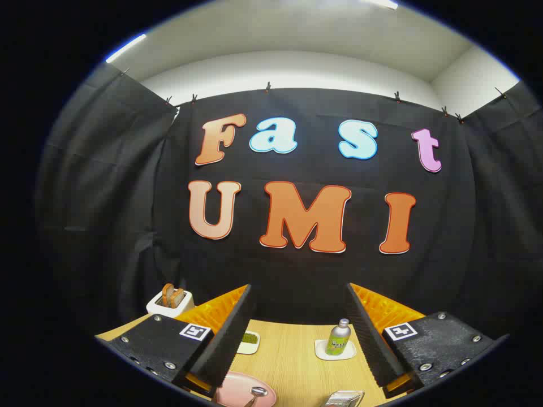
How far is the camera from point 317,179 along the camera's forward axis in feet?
2.492

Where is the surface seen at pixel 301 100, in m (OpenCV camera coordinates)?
(0.131, -0.633, 0.837)

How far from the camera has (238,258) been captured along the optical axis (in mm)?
806

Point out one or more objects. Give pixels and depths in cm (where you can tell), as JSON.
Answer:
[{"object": "toaster", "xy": [170, 302], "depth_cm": 44.2}, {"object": "wire cutlery holder", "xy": [344, 398]}, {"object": "table", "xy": [292, 362]}, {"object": "spoon", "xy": [257, 392]}, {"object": "plate", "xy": [232, 393]}, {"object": "saucer", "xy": [322, 354]}]

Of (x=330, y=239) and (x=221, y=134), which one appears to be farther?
(x=221, y=134)

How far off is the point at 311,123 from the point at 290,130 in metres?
0.112

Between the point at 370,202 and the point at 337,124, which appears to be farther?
the point at 337,124

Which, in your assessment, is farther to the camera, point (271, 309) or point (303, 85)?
point (303, 85)

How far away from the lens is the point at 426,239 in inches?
23.73

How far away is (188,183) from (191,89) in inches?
38.16

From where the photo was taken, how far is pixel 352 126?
0.752m

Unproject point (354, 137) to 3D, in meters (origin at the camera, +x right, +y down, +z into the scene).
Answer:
(0.368, -0.356, 0.744)

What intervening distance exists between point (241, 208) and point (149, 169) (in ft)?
2.090

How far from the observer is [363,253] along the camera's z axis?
67.3cm

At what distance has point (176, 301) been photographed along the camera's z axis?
46.1cm

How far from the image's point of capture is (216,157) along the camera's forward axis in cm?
89.6

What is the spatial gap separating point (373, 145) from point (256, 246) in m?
0.745

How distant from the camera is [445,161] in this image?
606 millimetres
